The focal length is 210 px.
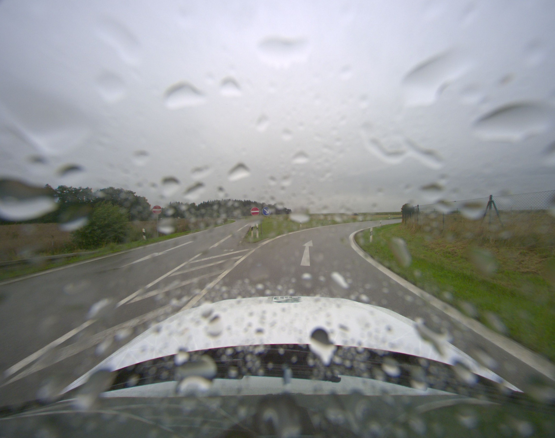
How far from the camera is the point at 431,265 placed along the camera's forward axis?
677 centimetres

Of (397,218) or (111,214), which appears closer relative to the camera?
(111,214)

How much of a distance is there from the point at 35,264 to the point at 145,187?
37.8 ft

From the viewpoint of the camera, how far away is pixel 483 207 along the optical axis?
8.31 m

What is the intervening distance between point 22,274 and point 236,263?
620 centimetres

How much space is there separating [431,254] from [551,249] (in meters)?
3.21

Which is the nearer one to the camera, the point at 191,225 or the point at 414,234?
the point at 414,234

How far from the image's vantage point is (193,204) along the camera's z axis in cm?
1874

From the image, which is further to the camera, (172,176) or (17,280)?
(172,176)

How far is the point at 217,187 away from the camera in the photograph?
16814 mm

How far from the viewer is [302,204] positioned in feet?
57.7

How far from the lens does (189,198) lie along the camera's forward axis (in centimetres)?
1858

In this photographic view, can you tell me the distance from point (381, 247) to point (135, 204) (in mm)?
18181

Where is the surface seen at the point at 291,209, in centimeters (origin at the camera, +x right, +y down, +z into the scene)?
(83, -66, 1774)

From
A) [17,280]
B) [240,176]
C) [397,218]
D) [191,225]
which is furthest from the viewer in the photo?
[397,218]

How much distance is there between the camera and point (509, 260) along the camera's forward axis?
6071 millimetres

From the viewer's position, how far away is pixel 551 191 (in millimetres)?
6028

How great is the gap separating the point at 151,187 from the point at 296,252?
14.8m

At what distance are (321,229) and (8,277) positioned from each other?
2111 cm

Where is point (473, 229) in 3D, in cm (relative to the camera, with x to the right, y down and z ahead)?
(803, 47, 869)

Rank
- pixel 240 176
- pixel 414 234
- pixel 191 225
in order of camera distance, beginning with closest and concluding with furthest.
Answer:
pixel 414 234, pixel 240 176, pixel 191 225

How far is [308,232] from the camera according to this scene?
1950 centimetres

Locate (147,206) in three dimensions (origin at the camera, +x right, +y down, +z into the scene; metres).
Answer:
(-11.14, -0.89, 17.26)
